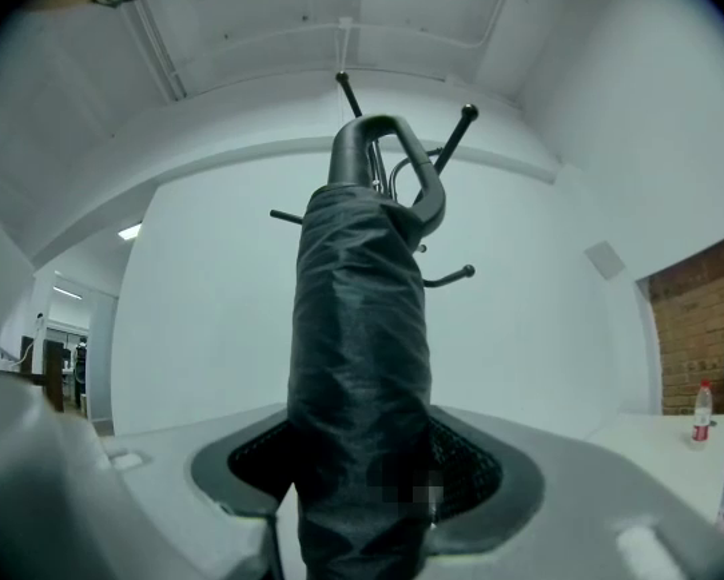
- Give the depth of the spot at (x=265, y=386) relative to the camera. A rough figure will do.
- 21 inches
- Tell which is farther away: the spot at (x=234, y=269) or the spot at (x=342, y=304).
- The spot at (x=234, y=269)
- What's the depth of the spot at (x=230, y=278) in this frame? A rough figure will do.
- 25 inches
- How long would a straight line from the spot at (x=241, y=286) to the spot at (x=230, y=278) be? A rough figure will do.
- 2 inches
- Give me the range from the camera to the spot at (x=241, y=286). A rough figure will do.
- 25 inches
- What's the depth of the spot at (x=226, y=263) in this frame? A rough figure will do.
- 26 inches
- Depth reading at the spot at (x=194, y=231)? A rough figure will do.
- 28 inches
- Kindly provide the distance between the spot at (x=234, y=269) and the spot at (x=226, y=263). A rough figure will do.
- 2 inches
